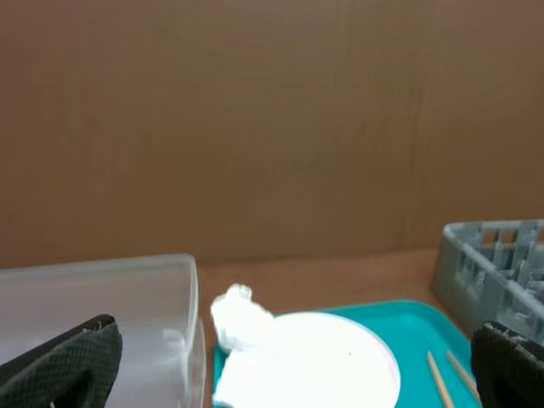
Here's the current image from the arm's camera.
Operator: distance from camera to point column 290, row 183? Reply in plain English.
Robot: Depth: 63.4 cm.
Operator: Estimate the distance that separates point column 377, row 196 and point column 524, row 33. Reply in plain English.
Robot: It comes to 36.0 cm.
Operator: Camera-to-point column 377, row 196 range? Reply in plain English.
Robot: Close to 65.9 cm.
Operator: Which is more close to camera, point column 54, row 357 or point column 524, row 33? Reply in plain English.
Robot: point column 54, row 357
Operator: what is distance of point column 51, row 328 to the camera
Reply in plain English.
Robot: About 47.7 cm.
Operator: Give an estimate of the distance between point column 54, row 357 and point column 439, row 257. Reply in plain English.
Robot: Roughly 57.1 cm in a straight line.
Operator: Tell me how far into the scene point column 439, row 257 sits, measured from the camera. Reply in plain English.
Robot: Around 55.4 cm.
